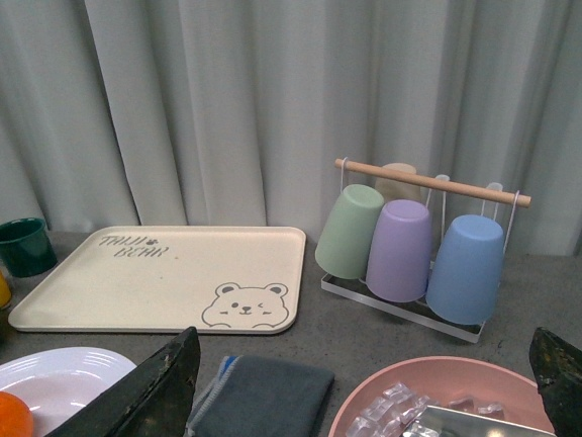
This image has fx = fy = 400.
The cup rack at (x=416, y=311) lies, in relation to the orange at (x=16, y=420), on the right side of it in the image.
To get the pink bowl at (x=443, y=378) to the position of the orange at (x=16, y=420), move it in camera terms 38.3 cm left, 4.3 cm down and 1.6 cm forward.
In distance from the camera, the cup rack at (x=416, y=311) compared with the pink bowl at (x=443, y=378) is farther.
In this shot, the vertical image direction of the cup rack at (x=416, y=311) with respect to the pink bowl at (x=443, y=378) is up.
